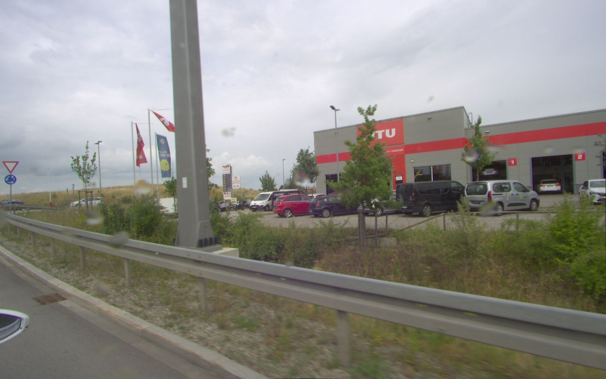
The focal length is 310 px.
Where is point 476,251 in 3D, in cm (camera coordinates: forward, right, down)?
(1027, 573, 179)

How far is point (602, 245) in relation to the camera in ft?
27.4

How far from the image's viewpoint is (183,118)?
6.36 meters

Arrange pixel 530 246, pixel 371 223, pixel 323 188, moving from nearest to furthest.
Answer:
1. pixel 530 246
2. pixel 371 223
3. pixel 323 188

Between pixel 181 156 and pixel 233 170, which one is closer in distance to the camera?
pixel 181 156

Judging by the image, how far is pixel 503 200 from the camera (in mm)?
15993

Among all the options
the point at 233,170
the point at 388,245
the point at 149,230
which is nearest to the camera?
the point at 388,245

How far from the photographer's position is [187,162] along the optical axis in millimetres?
6297

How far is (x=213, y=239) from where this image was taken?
6.41 meters

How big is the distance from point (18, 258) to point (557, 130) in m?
37.2

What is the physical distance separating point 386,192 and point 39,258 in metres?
10.8

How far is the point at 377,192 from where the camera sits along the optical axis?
1106cm

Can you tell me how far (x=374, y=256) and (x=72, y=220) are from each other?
54.9ft

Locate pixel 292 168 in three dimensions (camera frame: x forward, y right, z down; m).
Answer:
(27.02, -0.95, -2.24)

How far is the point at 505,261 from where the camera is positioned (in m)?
10.1

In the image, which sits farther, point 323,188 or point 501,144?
point 323,188

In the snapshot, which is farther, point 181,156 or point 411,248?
point 411,248

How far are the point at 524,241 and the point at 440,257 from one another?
238cm

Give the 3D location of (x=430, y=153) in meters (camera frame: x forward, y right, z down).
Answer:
(33.15, 13.63, -4.34)

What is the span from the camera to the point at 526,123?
96.8 ft

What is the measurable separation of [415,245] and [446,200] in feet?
29.6

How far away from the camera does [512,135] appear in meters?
30.1

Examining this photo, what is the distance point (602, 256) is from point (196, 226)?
31.6 ft
